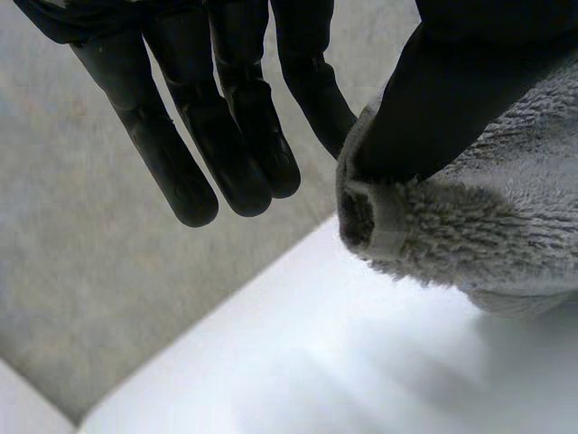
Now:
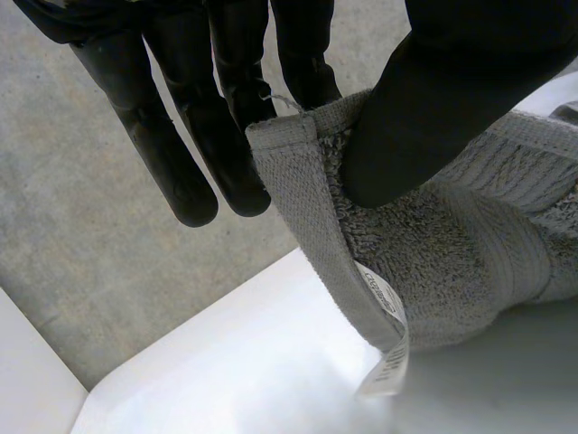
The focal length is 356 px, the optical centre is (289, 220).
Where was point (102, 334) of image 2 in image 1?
[87, 366]
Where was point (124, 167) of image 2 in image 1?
[95, 188]
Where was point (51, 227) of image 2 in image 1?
[20, 259]
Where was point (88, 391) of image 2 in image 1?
[75, 424]
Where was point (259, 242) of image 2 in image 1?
[244, 254]
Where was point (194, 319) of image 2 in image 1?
[184, 339]
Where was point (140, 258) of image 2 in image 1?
[121, 282]
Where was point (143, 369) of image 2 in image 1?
[136, 399]
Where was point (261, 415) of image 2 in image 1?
out of view
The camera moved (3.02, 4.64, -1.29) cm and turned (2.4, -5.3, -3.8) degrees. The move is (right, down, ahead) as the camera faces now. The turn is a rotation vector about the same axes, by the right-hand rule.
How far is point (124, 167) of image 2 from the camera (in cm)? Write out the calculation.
In image 1: (95, 188)
Lens distortion: small
Corrected for the turn = (95, 188) rotated by (-2.4, 5.3, 3.8) degrees = (138, 193)
Disparity in y = 193 - 167 = 26 px
Pixels from centre = 193 - 220 = -27 px
Depth = (focal length · move down - pixels from centre · move ahead) / disparity = (356 · 4.64 - (-27) · (-1.29)) / 26 = (1651.84 - 34.83) / 26 = 1617.01 / 26 = 62.2 cm
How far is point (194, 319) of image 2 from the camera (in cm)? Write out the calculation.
In image 1: (184, 339)
Lens distortion: small
Corrected for the turn = (184, 339) rotated by (-2.4, 5.3, 3.8) degrees = (210, 347)
Disparity in y = 347 - 319 = 28 px
Pixels from centre = 347 - 220 = 127 px
Depth = (focal length · move down - pixels from centre · move ahead) / disparity = (356 · 4.64 - 127 · (-1.29)) / 28 = (1651.84 - (-163.83)) / 28 = 1815.67 / 28 = 64.8 cm
